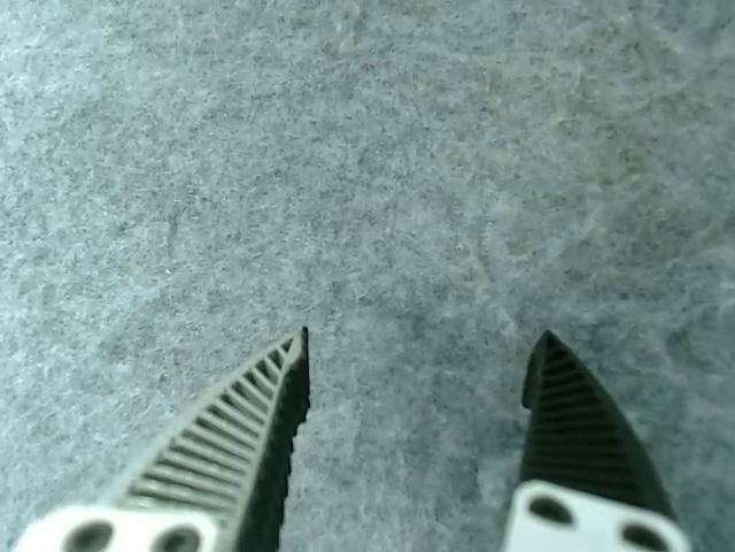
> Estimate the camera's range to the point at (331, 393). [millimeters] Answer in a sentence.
The point at (331, 393) is at a depth of 172 millimeters.
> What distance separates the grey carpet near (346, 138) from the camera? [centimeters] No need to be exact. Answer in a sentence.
The distance between the lens and the grey carpet near (346, 138) is 19 centimeters.
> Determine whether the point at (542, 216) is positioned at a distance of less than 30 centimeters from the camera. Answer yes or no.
Yes.
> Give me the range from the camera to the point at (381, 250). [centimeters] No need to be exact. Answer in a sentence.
Measured from the camera, the point at (381, 250) is 18 centimeters away.
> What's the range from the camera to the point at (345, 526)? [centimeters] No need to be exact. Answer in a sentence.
The depth of the point at (345, 526) is 16 centimeters.
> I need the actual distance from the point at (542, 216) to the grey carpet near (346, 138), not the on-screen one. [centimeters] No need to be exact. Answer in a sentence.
Measured point to point, the point at (542, 216) and the grey carpet near (346, 138) are 8 centimeters apart.
